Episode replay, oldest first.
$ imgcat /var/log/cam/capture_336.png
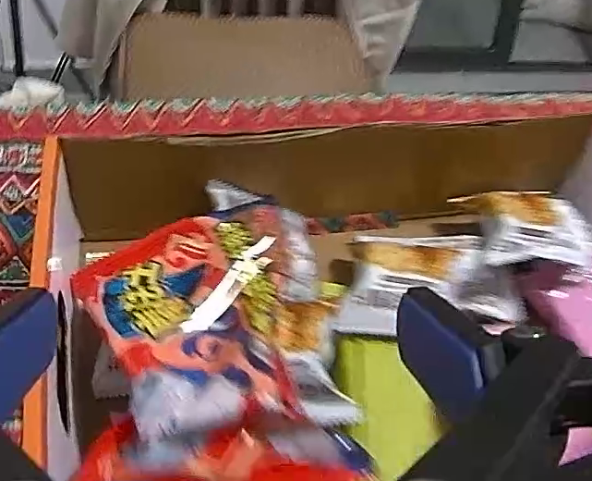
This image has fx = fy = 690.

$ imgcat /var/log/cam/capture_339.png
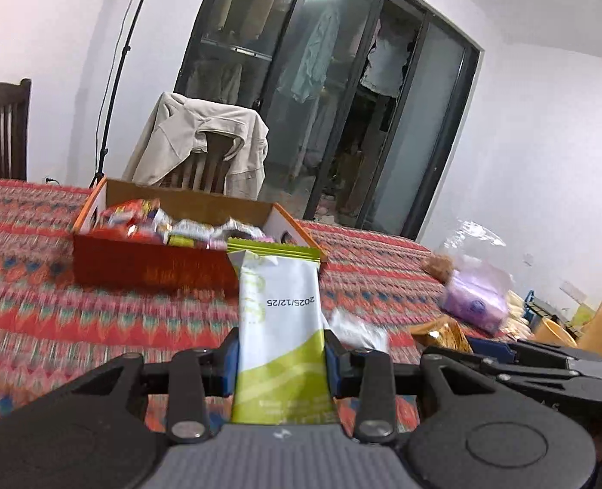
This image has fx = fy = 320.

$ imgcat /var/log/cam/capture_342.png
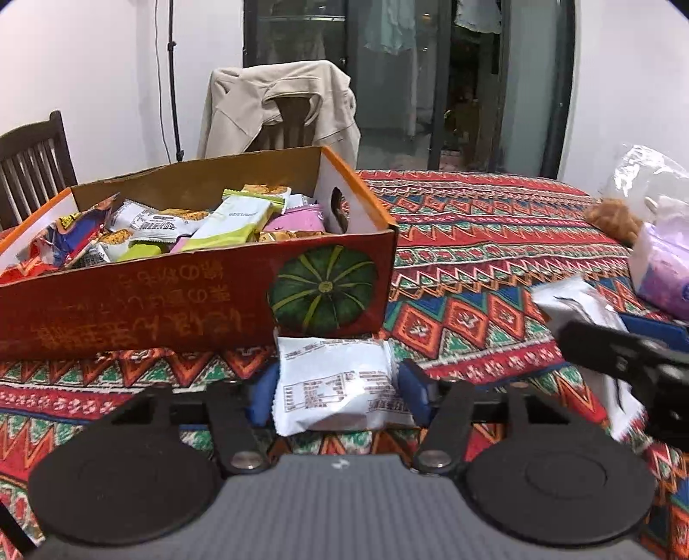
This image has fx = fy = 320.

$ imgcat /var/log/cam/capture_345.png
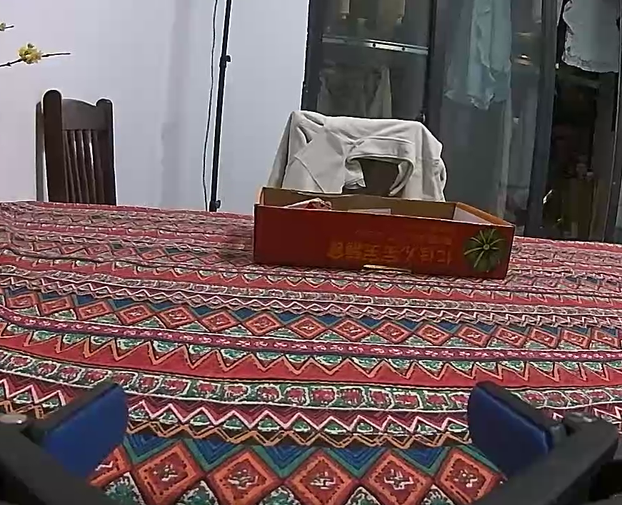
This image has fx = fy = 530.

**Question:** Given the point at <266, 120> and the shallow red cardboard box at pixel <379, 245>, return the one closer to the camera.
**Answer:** shallow red cardboard box at pixel <379, 245>

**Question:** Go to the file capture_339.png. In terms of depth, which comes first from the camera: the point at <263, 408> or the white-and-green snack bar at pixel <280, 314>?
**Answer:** point at <263, 408>

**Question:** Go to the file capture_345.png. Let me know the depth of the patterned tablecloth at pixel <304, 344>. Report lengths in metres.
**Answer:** 0.40

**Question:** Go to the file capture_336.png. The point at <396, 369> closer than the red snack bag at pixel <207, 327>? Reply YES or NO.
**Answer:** NO

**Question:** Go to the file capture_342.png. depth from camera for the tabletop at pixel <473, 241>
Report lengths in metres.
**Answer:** 0.30

